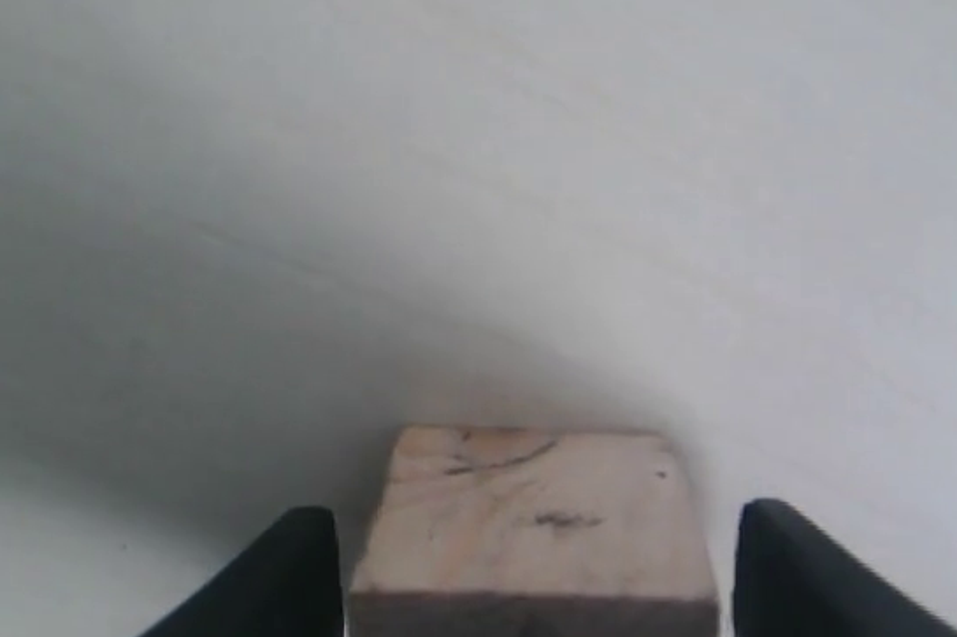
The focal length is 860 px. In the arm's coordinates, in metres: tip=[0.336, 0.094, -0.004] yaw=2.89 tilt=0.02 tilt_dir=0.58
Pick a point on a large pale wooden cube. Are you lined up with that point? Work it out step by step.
Large pale wooden cube: pixel (532, 620)
Spot straight below the gripper: (538, 571)
Gap right in the image ≈ -0.001 m
Gap up in the image ≈ 0.013 m (measured parallel to the ground, though from here the point appears below the landing spot)
Image right, in the arm's axes = (cos(yaw), sin(yaw)) = (cos(2.89), sin(2.89)) = (-0.969, 0.249)
Image up, in the arm's axes = (-sin(yaw), cos(yaw)) = (-0.249, -0.969)
Move = gap right × image right + gap up × image up = -0.001 × (-0.969, 0.249) + 0.013 × (-0.249, -0.969) = (-0.002, -0.013) m
Goal = tip + move = (0.336, 0.094) + (-0.002, -0.013) = (0.334, 0.081) m
Length of the move = √((-0.002)² + (-0.013)²) = 0.013 m
Lined up (within 0.02 m)? 0.013 < 0.02, so yes
